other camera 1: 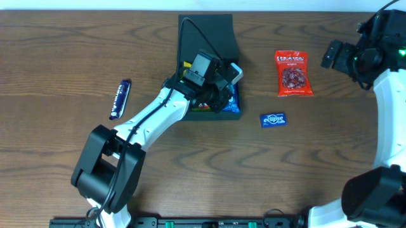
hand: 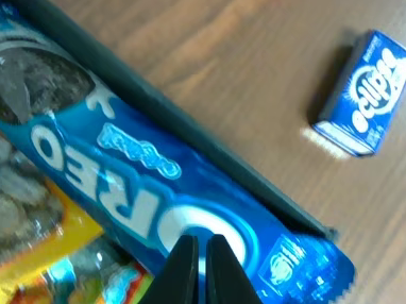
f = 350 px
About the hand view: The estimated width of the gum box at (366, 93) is 41 mm.
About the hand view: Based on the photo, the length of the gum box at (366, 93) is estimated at 82 mm.
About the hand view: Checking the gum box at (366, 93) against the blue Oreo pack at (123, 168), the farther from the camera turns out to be the gum box.
